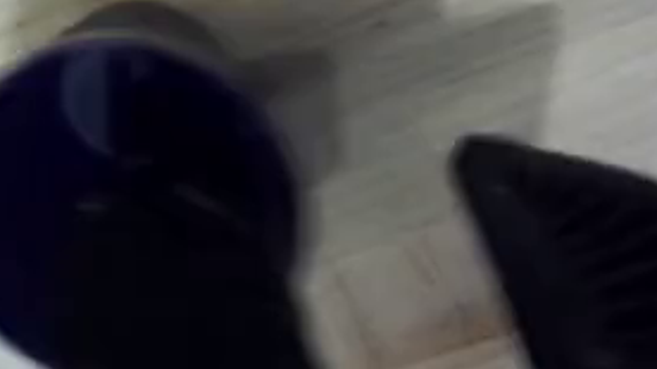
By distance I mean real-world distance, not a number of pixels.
- Euclidean the spot at (582, 96)–the spot at (408, 189): 0.060m.
- the spot at (448, 89) range from camera: 0.282m.
- range the spot at (267, 94) to the spot at (448, 89): 0.056m.
- viewer distance to the spot at (472, 36): 0.277m.
- lens-to-spot at (267, 94) distance: 0.276m.
- the spot at (543, 136) camera depth: 0.291m.
